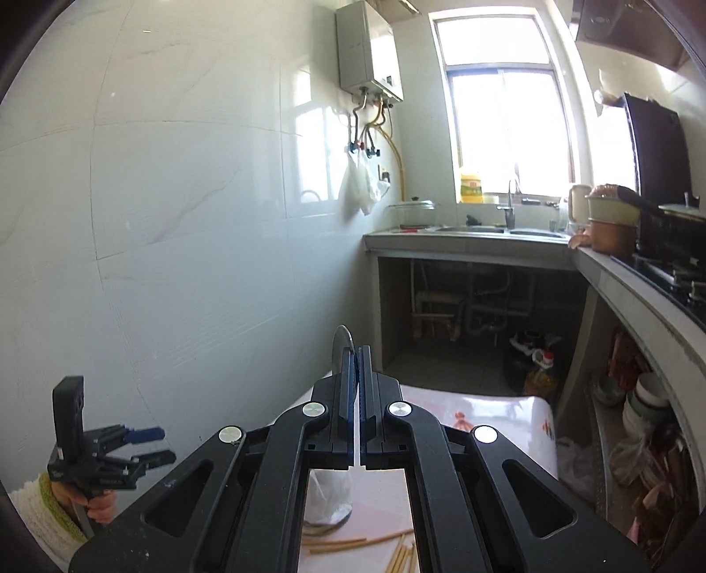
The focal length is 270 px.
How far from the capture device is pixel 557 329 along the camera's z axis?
116.2 centimetres

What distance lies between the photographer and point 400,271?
1542 millimetres

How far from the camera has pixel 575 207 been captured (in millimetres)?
955

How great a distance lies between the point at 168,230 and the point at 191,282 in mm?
144

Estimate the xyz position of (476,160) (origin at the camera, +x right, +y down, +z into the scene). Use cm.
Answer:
(72.8, -81.9, 145.2)

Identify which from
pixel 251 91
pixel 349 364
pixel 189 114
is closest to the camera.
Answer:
pixel 349 364

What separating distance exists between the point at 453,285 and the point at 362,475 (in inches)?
54.69

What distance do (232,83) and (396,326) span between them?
1.434m

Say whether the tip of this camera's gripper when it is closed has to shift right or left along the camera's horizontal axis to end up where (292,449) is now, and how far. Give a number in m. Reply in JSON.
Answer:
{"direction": "left", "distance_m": 0.019}

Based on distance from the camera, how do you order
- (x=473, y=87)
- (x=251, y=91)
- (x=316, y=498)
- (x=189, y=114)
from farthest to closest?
(x=473, y=87) → (x=251, y=91) → (x=189, y=114) → (x=316, y=498)

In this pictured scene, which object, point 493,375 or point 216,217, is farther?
point 493,375

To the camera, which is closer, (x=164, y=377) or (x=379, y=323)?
(x=164, y=377)

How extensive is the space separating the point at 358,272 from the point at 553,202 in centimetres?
122.3

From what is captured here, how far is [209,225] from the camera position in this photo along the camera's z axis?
1.975ft

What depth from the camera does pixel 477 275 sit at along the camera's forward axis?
4.398ft

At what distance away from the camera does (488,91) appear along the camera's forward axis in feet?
4.154

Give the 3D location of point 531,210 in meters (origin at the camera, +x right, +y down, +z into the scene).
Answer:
(0.972, -0.457, 1.267)

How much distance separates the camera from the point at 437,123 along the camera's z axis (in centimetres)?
140.4

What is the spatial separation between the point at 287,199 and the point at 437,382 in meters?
1.147

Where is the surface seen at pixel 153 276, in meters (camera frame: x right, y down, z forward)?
(-0.467, -0.033, 0.483)

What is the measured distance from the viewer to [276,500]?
44 millimetres

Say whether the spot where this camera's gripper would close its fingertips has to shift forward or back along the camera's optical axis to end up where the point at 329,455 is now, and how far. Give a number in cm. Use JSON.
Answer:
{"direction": "back", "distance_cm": 6.3}

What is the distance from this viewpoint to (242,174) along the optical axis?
66.1cm

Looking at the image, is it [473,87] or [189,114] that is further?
[473,87]

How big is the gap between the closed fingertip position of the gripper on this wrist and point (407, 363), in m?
1.514

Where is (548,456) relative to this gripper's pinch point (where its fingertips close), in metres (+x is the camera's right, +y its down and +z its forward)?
(0.350, 0.274, 0.214)

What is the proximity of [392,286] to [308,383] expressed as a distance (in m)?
0.725
